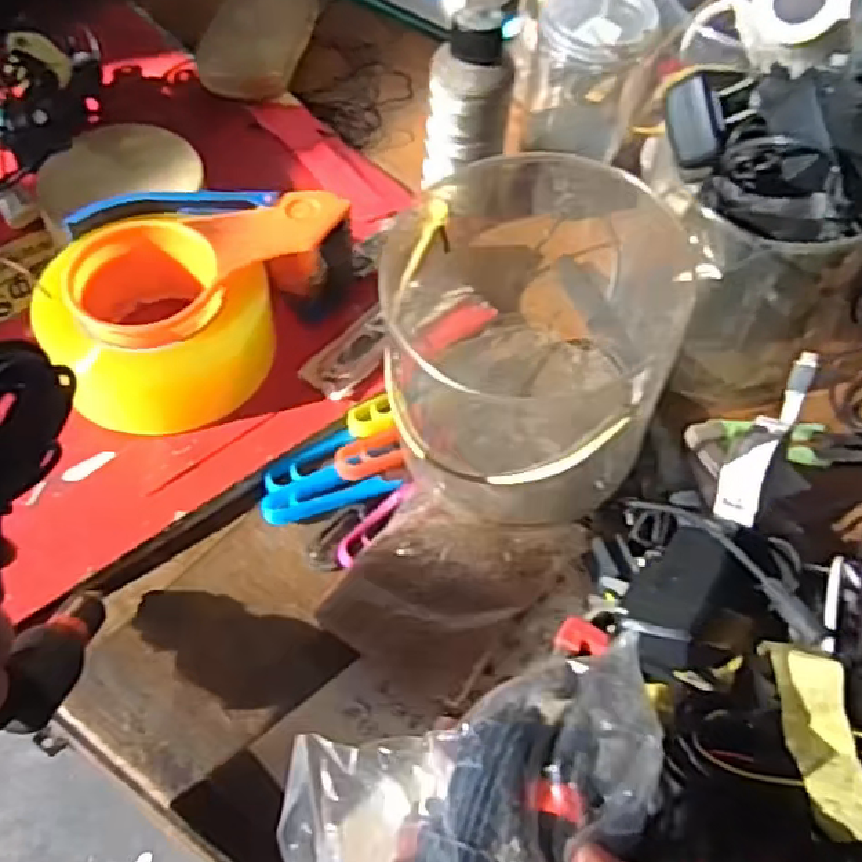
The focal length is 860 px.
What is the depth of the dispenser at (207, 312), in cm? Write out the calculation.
Edges: (30, 323), (320, 274)
Physical span ≈ 15.8 cm
Apparent span = √((320 − 30)² + (323 − 274)²) = 294 px
Distance = focal length × physical span ÷ apparent span = 860 × 15.8 ÷ 294 = 46.2 cm
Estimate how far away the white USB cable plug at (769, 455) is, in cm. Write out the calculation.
Edges: (818, 354), (723, 523)
Physical span ≈ 9.3 cm
Apparent span = √((818 − 723)² + (523 − 354)²) = 194 px
Distance = focal length × physical span ÷ apparent span = 860 × 9.3 ÷ 194 = 41.2 cm
